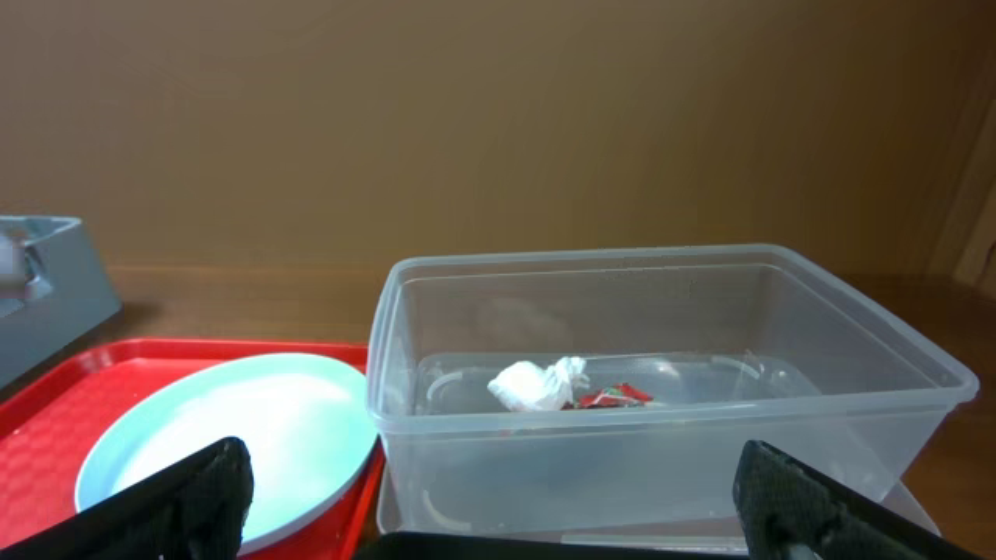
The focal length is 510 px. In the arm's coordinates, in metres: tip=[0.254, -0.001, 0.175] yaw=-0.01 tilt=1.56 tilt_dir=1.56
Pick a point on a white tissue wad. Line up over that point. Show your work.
White tissue wad: at (534, 389)
Where the gripper would land: below the image
Gap right in the image ≈ 0.029 m
Gap up in the image ≈ 0.222 m
Image right, in the arm's axes = (cos(yaw), sin(yaw)) = (cos(-0.01), sin(-0.01)) = (1.000, -0.010)
Image up, in the arm's axes = (-sin(yaw), cos(yaw)) = (0.010, 1.000)
Move = gap right × image right + gap up × image up = 0.029 × (1.000, -0.010) + 0.222 × (0.010, 1.000) = (0.031, 0.222) m
Goal = tip + move = (0.254, -0.001) + (0.031, 0.222) = (0.285, 0.221) m
Length of the move = √(0.031² + 0.222²) = 0.224 m
Lined up before the move (within 0.02 m)? 0.224 ≥ 0.02, so no
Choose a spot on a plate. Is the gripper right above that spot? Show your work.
Plate: at (282, 402)
Where the gripper would land: below the image
Gap right in the image ≈ -0.162 m
Gap up in the image ≈ 0.237 m
Image right, in the arm's axes = (cos(yaw), sin(yaw)) = (cos(-0.01), sin(-0.01)) = (1.000, -0.010)
Image up, in the arm's axes = (-sin(yaw), cos(yaw)) = (0.010, 1.000)
Move = gap right × image right + gap up × image up = -0.162 × (1.000, -0.010) + 0.237 × (0.010, 1.000) = (-0.160, 0.239) m
Goal = tip + move = (0.254, -0.001) + (-0.160, 0.239) = (0.094, 0.238) m
Length of the move = √((-0.160)² + 0.239²) = 0.288 m
Lined up (within 0.02 m)? 0.288 ≥ 0.02, so no
